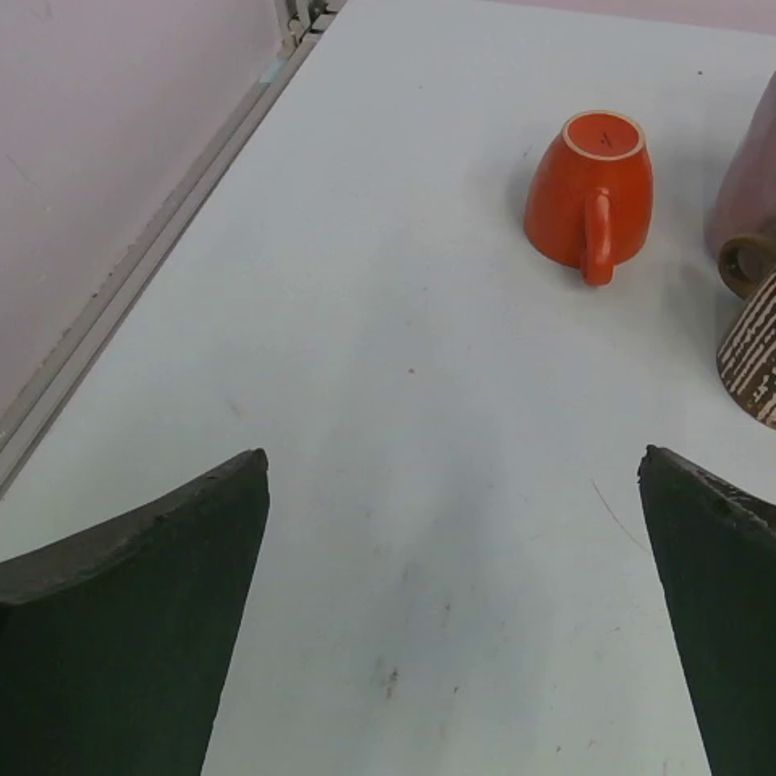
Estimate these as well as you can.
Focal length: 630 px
the orange mug at (589,209) physical width - 6.0 cm
